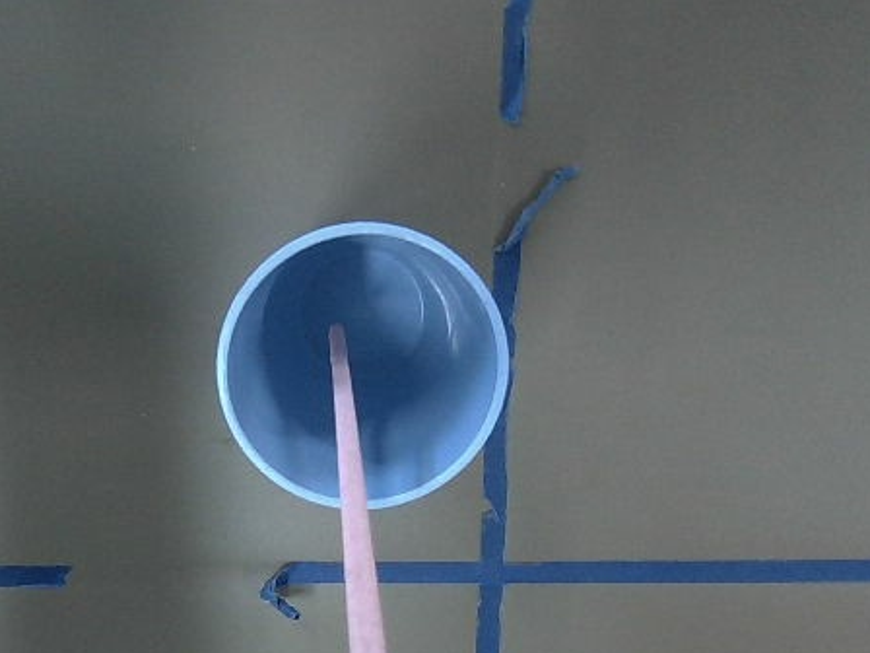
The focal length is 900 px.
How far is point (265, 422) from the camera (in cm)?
27.0
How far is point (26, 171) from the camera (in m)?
0.333
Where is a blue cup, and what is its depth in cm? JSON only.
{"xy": [418, 315], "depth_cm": 33.9}
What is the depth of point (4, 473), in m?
0.371
